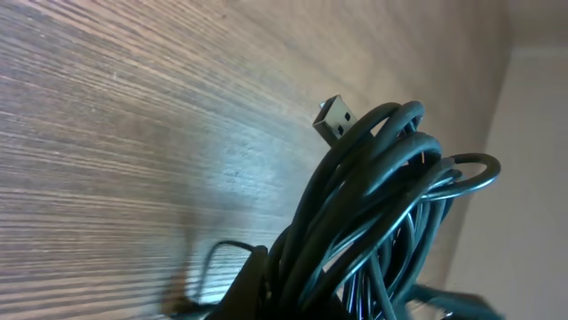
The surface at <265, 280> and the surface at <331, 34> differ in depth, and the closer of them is the surface at <265, 280>.
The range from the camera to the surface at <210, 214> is 21 centimetres.
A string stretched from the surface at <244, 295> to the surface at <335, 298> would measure 2 centimetres.
